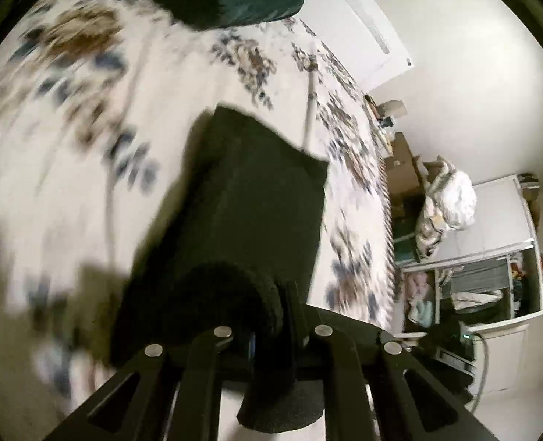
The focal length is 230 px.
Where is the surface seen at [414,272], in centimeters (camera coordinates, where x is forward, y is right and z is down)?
(228.0, 173.3, 62.0)

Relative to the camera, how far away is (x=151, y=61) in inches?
8.90

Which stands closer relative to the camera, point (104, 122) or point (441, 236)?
point (104, 122)

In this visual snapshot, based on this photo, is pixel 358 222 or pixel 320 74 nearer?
pixel 358 222

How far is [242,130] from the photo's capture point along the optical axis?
291 millimetres

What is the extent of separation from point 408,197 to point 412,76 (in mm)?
1092

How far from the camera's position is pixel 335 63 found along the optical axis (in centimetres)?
96.9

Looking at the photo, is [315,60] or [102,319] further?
[315,60]

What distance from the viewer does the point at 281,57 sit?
1.665ft

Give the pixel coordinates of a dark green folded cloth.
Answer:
[231,0]

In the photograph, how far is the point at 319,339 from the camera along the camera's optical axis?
72 millimetres

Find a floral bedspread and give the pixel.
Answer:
[66,125]

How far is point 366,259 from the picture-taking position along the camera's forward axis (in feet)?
1.81

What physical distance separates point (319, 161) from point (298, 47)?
1.811 ft

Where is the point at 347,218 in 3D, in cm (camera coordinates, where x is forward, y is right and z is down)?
(51.8, 18.2, -0.6)

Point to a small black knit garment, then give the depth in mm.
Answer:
(253, 207), 274 mm

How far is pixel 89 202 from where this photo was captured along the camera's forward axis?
161 mm

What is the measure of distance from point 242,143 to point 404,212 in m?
1.97

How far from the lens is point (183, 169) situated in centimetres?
24.7

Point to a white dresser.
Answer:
(496, 218)

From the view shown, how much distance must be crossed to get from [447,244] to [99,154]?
2.86m
